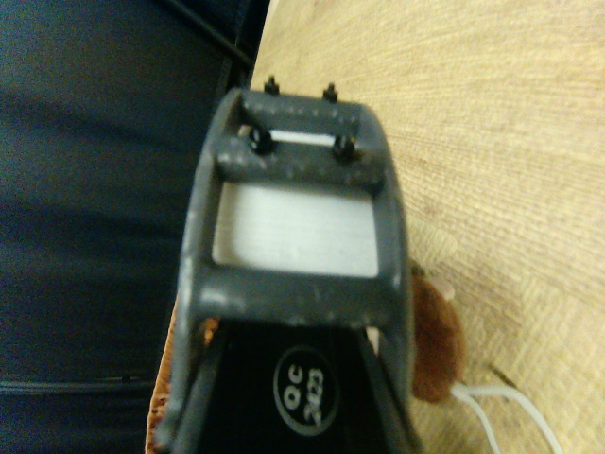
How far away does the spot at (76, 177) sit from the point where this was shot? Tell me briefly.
About 50.0 centimetres.
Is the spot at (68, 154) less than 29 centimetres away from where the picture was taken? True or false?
False
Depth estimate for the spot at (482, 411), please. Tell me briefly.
Roughly 9.4 centimetres from the viewpoint.
